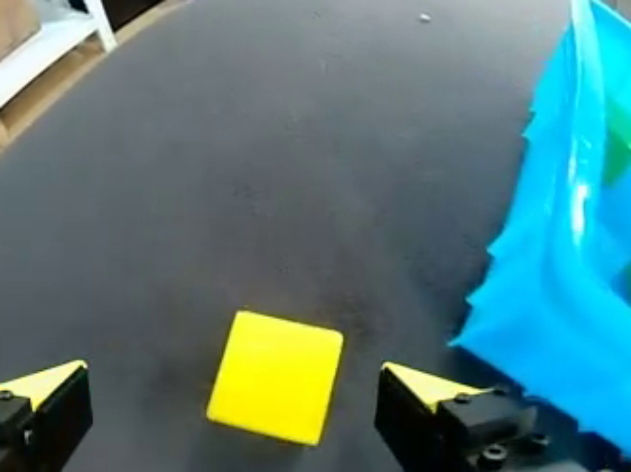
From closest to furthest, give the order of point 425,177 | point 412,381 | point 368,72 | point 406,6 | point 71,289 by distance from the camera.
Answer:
point 412,381
point 71,289
point 425,177
point 368,72
point 406,6

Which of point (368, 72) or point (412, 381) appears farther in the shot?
point (368, 72)

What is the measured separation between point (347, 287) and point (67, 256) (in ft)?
0.359

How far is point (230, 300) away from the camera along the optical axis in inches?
5.37

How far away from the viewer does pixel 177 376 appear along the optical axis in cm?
12.3

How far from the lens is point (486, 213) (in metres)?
0.163

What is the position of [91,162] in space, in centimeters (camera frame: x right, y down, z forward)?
(-9.8, -3.3, 15.5)

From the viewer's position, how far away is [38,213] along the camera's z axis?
142 millimetres

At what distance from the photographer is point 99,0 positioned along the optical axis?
1.018m

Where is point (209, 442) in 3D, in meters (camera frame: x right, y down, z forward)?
(-0.032, 0.068, 0.114)

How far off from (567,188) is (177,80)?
0.176 meters

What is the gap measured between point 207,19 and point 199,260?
15.2 cm

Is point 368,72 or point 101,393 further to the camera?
point 368,72

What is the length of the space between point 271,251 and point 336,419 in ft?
0.212

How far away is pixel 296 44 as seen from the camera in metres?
0.199

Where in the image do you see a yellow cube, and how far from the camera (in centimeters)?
(273, 378), 9.9 centimeters

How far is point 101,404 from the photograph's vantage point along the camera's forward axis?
0.114 metres

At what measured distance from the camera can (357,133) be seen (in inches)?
6.89
